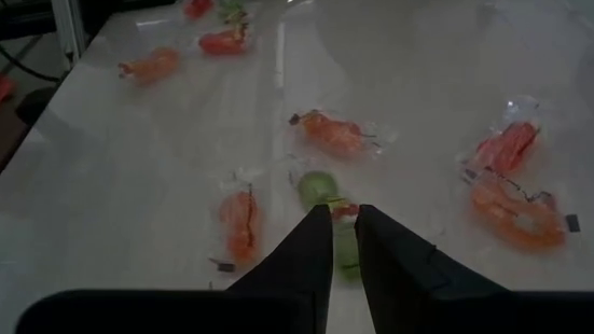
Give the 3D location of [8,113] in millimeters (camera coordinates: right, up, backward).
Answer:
(-1587, 294, -1971)

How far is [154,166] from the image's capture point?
0.875 feet

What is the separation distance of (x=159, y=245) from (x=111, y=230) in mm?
40

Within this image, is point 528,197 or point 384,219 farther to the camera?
point 528,197

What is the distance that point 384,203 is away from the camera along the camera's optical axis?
21.0 cm

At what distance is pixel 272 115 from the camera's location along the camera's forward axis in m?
0.279

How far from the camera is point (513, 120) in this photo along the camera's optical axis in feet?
0.744

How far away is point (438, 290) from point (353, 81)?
251 millimetres

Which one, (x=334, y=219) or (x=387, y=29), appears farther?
(x=387, y=29)

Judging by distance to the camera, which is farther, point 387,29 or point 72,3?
point 72,3

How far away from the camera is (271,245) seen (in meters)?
0.206

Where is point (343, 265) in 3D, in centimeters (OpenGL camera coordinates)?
(2.4, -5.1, -18.2)

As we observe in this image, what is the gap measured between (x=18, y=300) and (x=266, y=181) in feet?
0.531

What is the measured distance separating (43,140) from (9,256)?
115 mm

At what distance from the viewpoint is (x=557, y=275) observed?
166 millimetres

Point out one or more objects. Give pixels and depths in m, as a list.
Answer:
- green wrapped candy (320, 192): 0.219 m

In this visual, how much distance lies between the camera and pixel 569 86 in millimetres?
241

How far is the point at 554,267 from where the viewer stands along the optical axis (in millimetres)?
168
